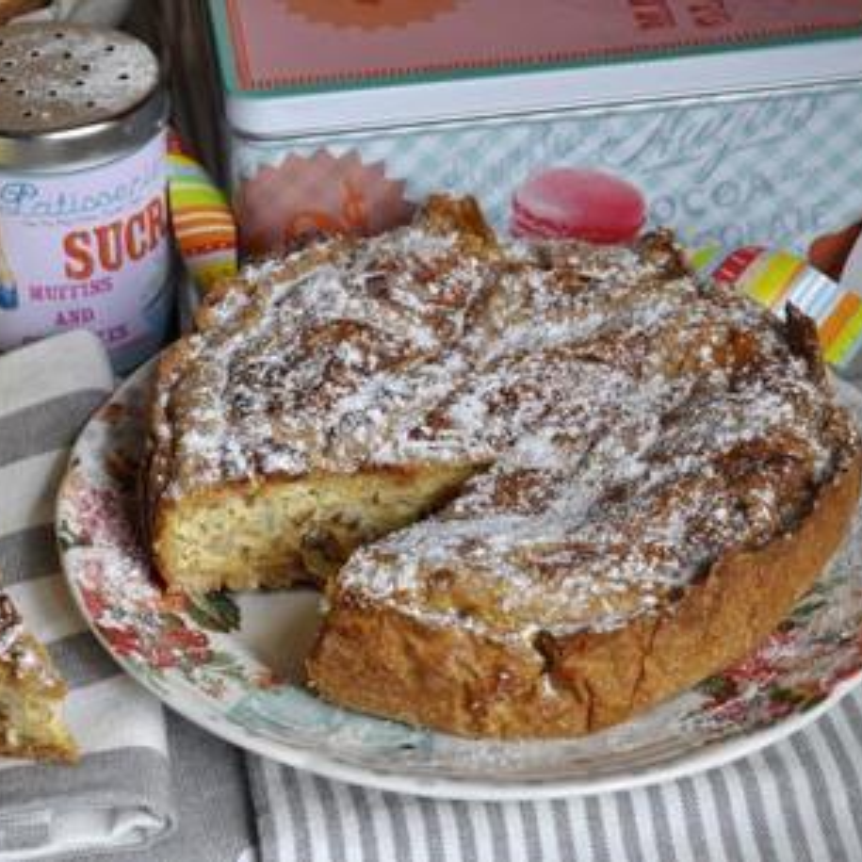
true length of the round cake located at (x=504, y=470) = 20 cm
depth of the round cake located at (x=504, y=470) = 81 cm
